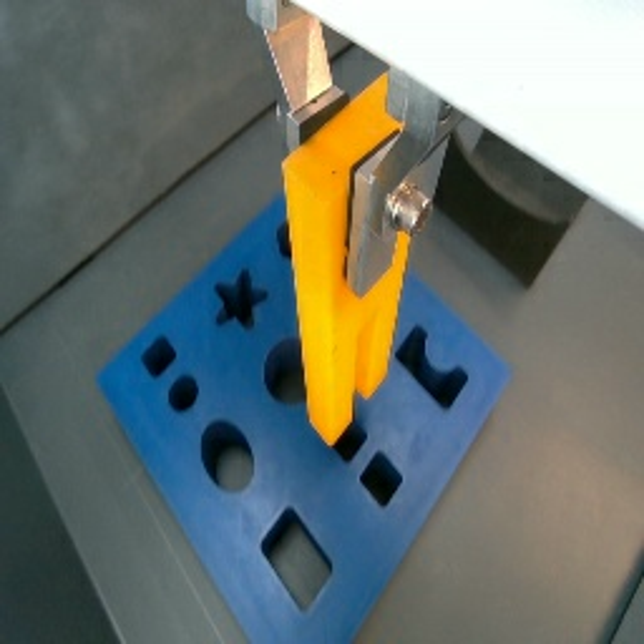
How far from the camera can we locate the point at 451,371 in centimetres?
30.2

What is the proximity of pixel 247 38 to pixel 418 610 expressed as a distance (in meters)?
0.466

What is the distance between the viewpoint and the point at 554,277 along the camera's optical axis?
39.0cm

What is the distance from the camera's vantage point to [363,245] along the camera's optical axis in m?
0.128

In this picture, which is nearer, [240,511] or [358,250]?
[358,250]

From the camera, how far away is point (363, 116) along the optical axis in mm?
137

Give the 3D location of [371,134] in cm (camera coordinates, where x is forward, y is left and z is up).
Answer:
(13.2, -1.9, 4.8)

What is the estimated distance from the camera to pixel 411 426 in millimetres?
285

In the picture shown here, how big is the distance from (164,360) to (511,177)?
1.268 ft

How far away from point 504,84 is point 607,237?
1.439 ft

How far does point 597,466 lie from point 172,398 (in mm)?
345

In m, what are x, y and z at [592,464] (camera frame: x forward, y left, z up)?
(0.321, -0.229, -0.086)

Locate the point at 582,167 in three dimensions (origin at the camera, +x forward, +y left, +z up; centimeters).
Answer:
(6.3, -4.3, 1.9)

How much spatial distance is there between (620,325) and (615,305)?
17mm

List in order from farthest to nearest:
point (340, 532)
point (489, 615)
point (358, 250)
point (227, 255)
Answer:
1. point (227, 255)
2. point (489, 615)
3. point (340, 532)
4. point (358, 250)

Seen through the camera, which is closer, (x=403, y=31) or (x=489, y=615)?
(x=403, y=31)

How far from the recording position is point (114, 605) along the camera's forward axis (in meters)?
0.288

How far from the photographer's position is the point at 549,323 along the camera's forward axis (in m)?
0.371

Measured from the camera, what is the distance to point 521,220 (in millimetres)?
354

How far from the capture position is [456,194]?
0.398m

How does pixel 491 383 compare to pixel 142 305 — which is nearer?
pixel 491 383

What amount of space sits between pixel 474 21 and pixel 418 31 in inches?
0.44

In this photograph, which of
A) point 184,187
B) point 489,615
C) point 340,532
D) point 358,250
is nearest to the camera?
point 358,250
